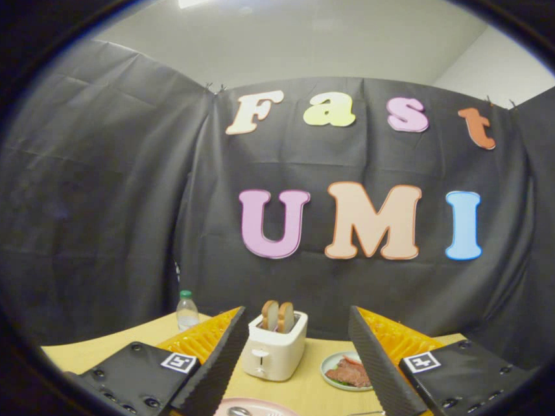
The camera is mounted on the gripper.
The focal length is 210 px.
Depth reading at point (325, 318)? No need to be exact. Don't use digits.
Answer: sixty-nine centimetres
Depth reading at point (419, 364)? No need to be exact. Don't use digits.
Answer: five centimetres
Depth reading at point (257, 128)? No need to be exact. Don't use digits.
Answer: one hundred one centimetres
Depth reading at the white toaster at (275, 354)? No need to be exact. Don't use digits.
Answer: thirty-five centimetres
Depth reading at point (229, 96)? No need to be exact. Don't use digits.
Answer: one hundred twenty centimetres
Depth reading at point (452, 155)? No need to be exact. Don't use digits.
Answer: sixty-six centimetres
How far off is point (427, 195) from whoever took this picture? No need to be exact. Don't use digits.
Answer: sixty-seven centimetres
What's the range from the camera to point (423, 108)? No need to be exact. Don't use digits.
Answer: seventy-six centimetres
